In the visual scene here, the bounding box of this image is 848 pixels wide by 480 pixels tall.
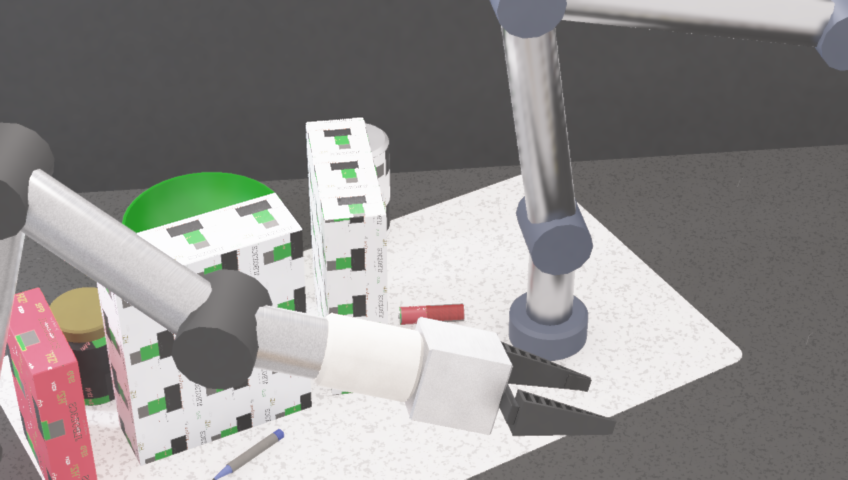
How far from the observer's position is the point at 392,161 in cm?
215.8

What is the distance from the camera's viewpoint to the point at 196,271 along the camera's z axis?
141.4 centimetres

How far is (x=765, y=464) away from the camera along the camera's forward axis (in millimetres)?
1516

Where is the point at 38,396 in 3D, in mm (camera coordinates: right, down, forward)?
(-321, 131, 1385)

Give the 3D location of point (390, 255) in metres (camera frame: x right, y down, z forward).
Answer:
(-0.035, 0.016, 1.757)

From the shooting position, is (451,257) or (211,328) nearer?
(211,328)

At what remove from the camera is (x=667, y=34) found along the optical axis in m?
2.085

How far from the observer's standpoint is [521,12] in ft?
4.527

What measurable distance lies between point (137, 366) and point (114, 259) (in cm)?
32.2

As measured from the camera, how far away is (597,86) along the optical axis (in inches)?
83.53

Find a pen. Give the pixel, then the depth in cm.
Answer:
(251, 453), 151.3 cm

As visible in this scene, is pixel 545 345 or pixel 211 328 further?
pixel 545 345

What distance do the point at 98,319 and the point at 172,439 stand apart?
13.0 centimetres

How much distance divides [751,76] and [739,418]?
699 millimetres

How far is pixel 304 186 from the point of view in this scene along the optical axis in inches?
73.08

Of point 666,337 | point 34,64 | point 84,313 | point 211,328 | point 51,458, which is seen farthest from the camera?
point 34,64

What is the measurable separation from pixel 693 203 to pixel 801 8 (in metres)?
0.379

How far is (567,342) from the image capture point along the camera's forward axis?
1610mm
